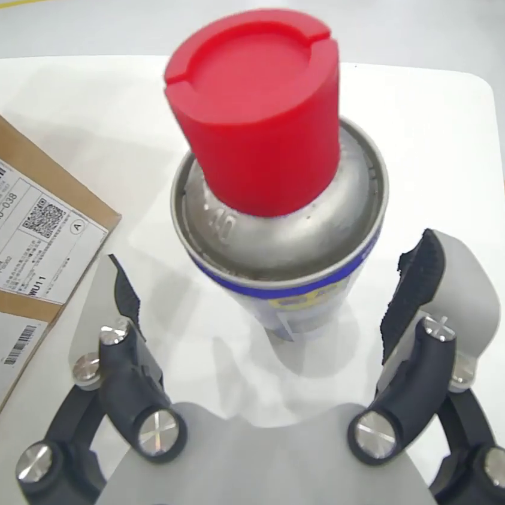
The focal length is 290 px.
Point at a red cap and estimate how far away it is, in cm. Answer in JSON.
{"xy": [229, 117], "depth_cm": 4.7}
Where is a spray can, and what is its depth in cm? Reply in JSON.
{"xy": [256, 130], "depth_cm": 4.7}
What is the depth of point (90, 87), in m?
0.372
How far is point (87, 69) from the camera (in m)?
0.390
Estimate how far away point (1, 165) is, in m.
0.170
